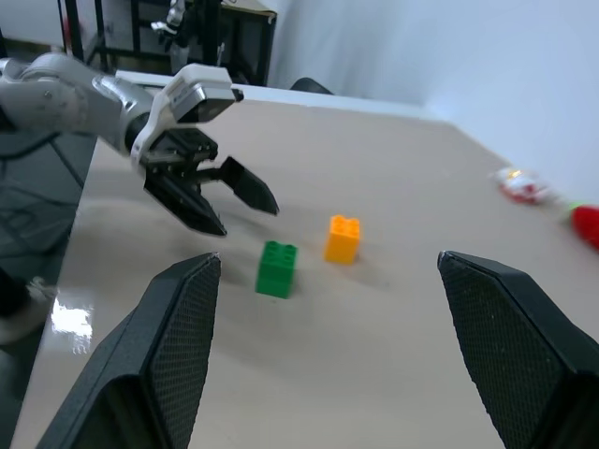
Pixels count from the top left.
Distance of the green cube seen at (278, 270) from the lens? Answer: ~31.5 cm.
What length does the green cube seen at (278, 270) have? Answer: ~4.6 cm.
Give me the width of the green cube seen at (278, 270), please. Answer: ~3.0 cm.
